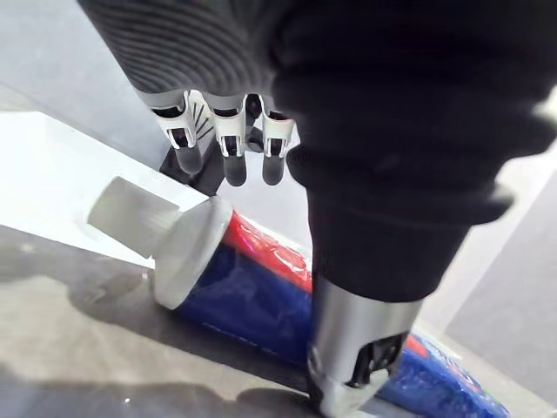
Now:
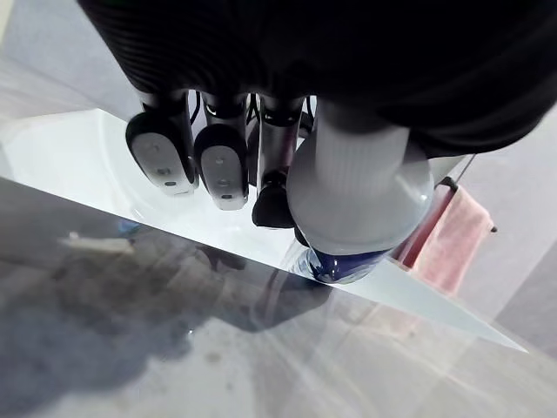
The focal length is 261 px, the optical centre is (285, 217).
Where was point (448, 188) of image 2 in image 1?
hidden
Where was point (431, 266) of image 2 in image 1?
hidden
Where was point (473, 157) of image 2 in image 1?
hidden
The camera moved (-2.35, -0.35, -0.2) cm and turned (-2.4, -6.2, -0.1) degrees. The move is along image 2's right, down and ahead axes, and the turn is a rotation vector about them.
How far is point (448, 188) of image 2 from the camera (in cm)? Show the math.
Match in image 1: hidden, so can't triangulate
Depth by eye ≈ 70.5 cm
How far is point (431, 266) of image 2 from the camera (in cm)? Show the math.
Match in image 1: hidden, so can't triangulate
Depth by eye ≈ 64.7 cm
